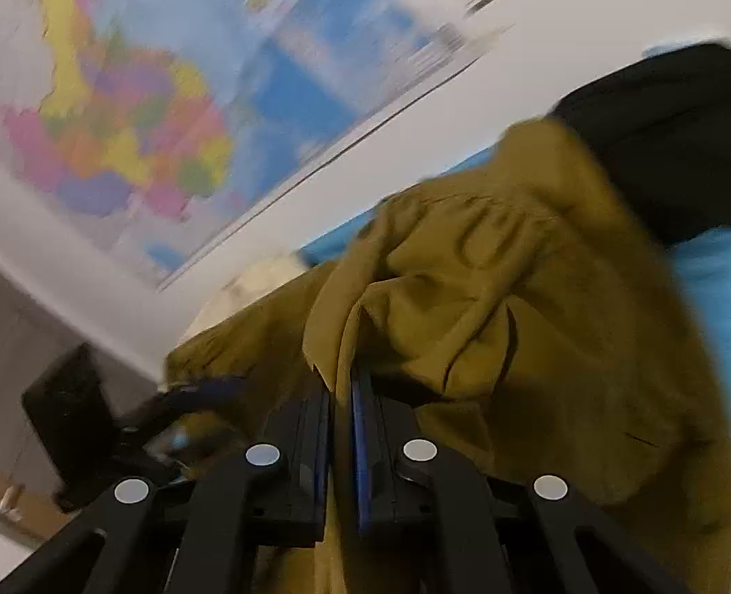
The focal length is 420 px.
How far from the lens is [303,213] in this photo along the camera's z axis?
1.961 feet

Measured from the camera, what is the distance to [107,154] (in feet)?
1.946

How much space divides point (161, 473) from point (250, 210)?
1.526 feet

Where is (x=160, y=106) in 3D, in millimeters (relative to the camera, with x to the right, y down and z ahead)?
(-277, -257, 492)

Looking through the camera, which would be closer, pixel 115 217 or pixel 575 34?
pixel 575 34

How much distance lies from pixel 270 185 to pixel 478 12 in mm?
360

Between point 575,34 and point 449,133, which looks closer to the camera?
point 575,34

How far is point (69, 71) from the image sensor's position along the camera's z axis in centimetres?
46.1

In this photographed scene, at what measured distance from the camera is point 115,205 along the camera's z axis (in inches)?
27.65

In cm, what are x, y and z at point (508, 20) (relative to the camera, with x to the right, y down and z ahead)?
(13.8, -25.1, 32.1)

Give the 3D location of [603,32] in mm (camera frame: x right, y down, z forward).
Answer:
(227, -238, 296)

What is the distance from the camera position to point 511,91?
14.85 inches

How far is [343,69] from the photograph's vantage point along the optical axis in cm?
40.8

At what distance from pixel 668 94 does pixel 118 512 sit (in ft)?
1.299

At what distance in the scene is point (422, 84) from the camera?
1.311ft

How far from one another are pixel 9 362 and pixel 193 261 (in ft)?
3.741

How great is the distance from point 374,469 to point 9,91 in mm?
879

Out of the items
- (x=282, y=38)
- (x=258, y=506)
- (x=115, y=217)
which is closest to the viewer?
(x=258, y=506)

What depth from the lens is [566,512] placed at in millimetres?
59

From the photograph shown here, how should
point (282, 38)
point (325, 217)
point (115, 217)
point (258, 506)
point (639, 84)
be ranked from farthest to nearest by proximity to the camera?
1. point (115, 217)
2. point (325, 217)
3. point (282, 38)
4. point (639, 84)
5. point (258, 506)

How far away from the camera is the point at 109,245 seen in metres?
0.833

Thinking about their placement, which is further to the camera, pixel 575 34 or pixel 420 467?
pixel 575 34

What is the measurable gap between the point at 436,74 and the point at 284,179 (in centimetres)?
25.6
